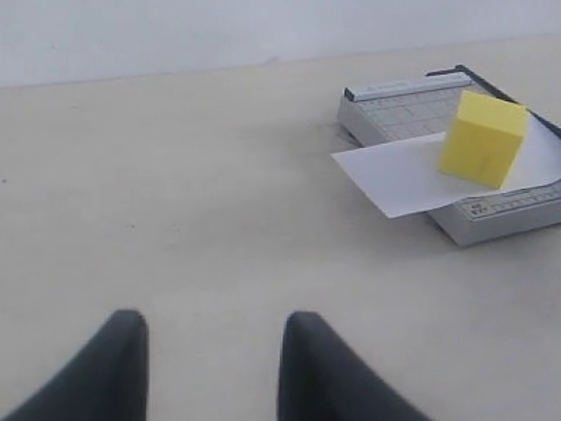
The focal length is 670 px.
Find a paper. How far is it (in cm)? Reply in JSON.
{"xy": [397, 173], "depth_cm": 65.1}
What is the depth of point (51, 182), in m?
0.648
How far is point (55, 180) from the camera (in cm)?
65.0
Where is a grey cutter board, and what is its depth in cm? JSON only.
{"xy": [387, 113], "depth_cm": 73.5}
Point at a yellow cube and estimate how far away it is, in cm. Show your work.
Location: (487, 134)
Edge pixels: (471, 181), (497, 99)
Size in the image = √((497 - 471)² + (181 - 99)²) = 86 px
Physical size ≈ 8.1 cm
Depth = focal length × physical size / size in the image = 670 × 8.1 / 86 = 63.1 cm
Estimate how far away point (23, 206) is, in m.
0.619
